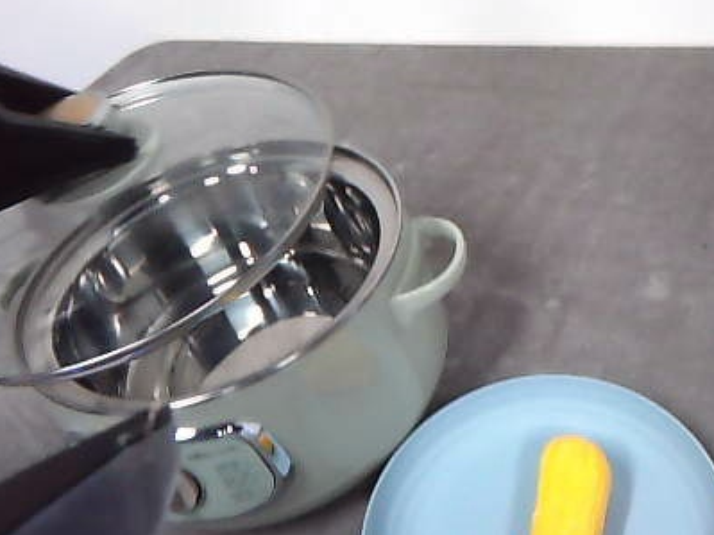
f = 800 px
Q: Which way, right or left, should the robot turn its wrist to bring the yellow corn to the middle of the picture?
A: right
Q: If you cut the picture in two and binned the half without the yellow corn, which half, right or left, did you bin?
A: left
